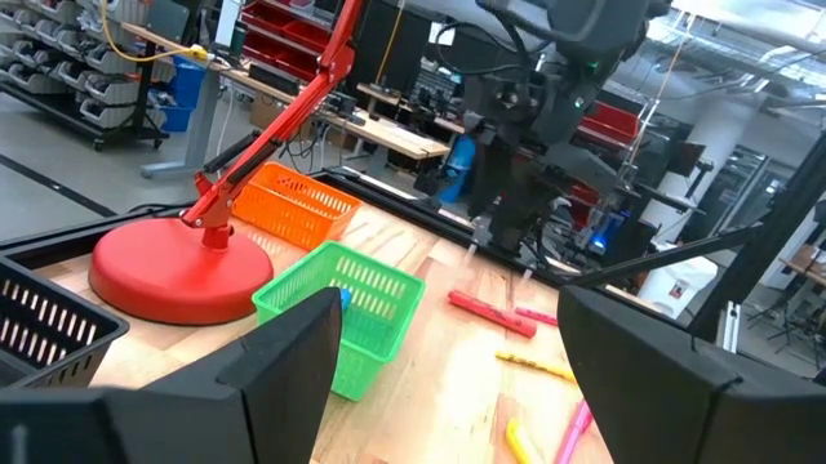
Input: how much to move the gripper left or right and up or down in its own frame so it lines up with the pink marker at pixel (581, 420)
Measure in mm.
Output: The sideways and vertical offset from the gripper's axis to the pink marker at pixel (581, 420) is 152 millimeters to the right and 256 millimeters down.
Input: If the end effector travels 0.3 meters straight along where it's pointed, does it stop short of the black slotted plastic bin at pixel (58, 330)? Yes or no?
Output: No.
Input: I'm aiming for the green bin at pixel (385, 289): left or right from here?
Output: Left, I think.
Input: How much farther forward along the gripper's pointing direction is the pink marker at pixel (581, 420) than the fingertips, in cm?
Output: Something like 22.7 centimeters.
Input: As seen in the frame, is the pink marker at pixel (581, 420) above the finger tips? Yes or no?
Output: No.
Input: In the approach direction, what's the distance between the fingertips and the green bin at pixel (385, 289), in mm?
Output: It's 297 millimeters.
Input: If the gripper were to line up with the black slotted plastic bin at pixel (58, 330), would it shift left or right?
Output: Left, as far as I can tell.
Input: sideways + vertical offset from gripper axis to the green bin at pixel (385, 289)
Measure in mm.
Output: Aligning the claw with the green bin at pixel (385, 289) in gripper coordinates takes 44 millimeters to the left and 147 millimeters down.
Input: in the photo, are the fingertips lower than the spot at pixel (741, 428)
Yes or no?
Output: No.
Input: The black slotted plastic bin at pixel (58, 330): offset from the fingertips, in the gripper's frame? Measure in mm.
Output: It's 226 millimeters to the left, 83 millimeters down and 117 millimeters forward in the gripper's frame.
